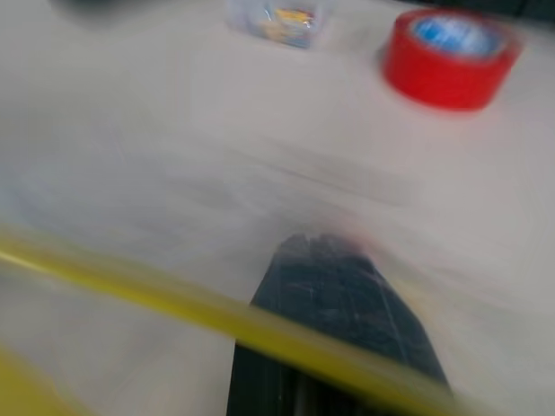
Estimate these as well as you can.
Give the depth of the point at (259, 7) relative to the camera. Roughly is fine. Approximately 39 centimetres
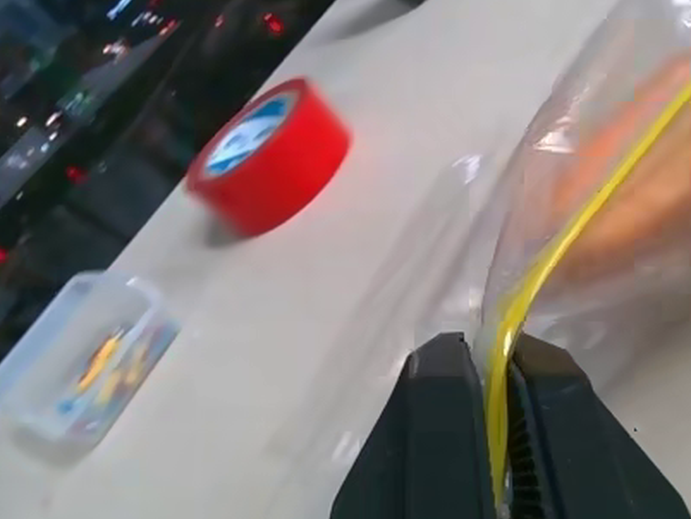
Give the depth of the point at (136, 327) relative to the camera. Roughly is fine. Approximately 43 centimetres
